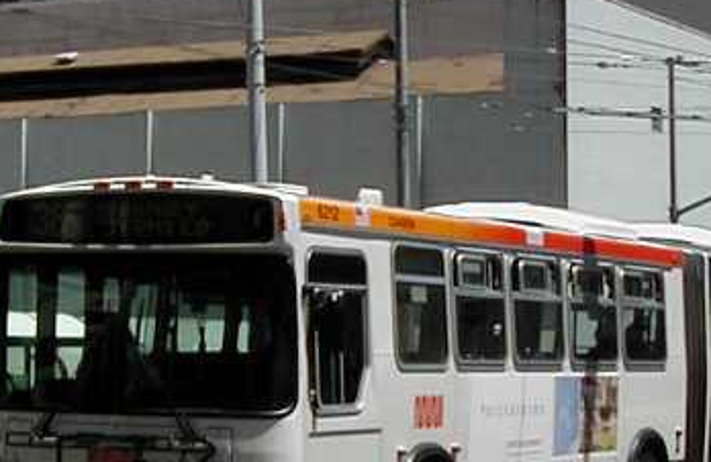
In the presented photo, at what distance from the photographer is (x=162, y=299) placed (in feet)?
49.4

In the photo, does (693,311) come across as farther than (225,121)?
No

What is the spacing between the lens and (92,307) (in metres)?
15.2

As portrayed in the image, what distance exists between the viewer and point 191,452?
14.7m

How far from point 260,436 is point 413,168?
38.0 metres

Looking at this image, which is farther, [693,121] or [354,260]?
[693,121]

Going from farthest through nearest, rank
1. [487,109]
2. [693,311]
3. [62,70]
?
[62,70] > [487,109] > [693,311]

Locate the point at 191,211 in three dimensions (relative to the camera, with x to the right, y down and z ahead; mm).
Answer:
(-1114, -131, 15152)

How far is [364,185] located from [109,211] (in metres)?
38.3

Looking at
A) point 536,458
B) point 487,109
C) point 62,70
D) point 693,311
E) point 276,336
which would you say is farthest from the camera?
point 62,70

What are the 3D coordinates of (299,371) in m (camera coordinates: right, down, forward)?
(-0.37, 0.92, 14.81)

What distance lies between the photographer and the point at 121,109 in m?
57.9

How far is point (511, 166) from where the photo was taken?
5222 centimetres

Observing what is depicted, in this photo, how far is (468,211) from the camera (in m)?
19.5

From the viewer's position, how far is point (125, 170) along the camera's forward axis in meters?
56.1

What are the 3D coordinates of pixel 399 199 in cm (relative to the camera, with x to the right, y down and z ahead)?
(77, -56, 3940)

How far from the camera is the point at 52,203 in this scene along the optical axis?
15570 mm

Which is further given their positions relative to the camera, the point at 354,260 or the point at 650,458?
the point at 650,458

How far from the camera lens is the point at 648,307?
20.7m

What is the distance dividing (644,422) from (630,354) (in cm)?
71

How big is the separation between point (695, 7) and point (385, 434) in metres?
60.8

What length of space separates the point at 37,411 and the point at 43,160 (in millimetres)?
42441

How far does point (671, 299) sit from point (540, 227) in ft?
8.51
